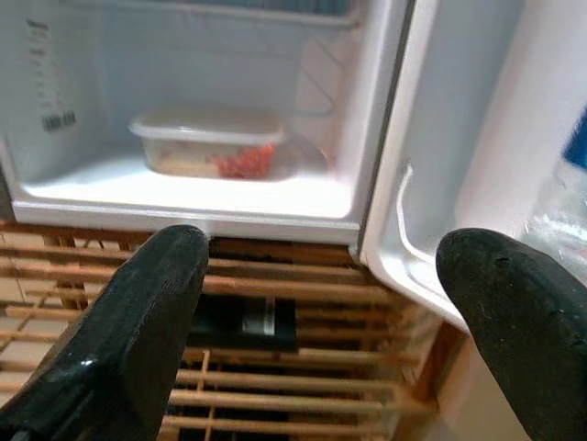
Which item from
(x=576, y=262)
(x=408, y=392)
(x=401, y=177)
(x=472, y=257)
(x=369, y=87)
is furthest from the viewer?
(x=408, y=392)

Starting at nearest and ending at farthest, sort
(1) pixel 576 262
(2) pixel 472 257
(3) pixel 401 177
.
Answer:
(2) pixel 472 257
(1) pixel 576 262
(3) pixel 401 177

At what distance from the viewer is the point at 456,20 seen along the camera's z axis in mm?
208

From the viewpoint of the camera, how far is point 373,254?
275mm

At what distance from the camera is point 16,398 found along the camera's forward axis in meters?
0.051

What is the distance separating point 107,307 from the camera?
6.1 cm

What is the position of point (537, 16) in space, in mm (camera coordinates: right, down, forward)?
(145, -116, 215)

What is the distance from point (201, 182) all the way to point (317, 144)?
194mm

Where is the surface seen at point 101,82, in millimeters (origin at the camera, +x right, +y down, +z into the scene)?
(-259, -181, 503)

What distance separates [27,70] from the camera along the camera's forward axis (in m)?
0.380

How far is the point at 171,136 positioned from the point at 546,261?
40.6 centimetres

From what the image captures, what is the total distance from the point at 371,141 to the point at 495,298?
29.9cm

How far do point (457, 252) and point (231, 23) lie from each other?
0.474 metres

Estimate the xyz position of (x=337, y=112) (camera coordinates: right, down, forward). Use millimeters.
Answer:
(62, -137, 494)

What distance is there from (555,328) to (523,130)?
213 mm

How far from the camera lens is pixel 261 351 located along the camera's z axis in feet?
1.658

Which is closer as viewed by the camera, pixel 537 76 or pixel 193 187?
pixel 537 76

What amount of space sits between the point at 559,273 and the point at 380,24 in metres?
0.324

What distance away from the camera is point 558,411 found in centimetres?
6.3

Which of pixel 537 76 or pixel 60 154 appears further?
pixel 60 154

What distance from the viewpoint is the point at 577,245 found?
181mm

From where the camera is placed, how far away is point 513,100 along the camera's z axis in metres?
0.235

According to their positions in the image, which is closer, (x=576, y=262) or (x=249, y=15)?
(x=576, y=262)
